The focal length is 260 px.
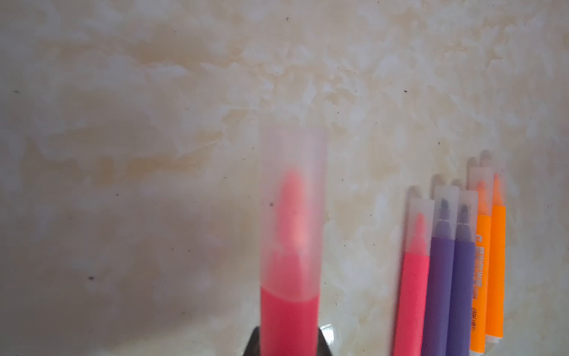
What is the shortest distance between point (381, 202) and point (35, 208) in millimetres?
184

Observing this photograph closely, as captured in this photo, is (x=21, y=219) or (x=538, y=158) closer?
(x=21, y=219)

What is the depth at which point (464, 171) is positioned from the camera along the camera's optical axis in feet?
0.694

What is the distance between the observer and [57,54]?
0.382 feet

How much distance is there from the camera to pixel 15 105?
0.357 ft

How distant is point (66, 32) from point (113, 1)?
0.99 inches

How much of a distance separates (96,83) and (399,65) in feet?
0.615

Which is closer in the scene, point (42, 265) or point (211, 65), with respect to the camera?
point (42, 265)

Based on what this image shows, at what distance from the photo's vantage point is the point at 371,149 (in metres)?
0.178

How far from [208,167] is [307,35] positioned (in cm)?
9.8

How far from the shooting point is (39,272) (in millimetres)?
106

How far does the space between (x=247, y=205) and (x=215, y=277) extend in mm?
39

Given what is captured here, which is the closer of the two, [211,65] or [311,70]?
[211,65]

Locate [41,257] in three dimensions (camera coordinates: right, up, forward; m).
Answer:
(-0.101, -0.031, 0.106)

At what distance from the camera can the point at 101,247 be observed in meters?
0.115

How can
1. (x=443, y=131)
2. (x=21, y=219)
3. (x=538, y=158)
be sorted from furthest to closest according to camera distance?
(x=538, y=158)
(x=443, y=131)
(x=21, y=219)

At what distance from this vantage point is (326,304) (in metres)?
0.154

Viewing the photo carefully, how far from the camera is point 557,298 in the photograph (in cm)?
24.9

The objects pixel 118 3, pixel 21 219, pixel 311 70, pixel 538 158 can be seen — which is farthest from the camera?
pixel 538 158

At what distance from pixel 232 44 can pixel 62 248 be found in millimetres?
122

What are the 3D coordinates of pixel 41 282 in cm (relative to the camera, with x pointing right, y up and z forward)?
(-10.1, -4.0, 10.5)

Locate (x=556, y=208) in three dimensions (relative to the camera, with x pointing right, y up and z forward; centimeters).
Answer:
(27.5, -2.9, 26.0)

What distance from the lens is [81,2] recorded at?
122 mm
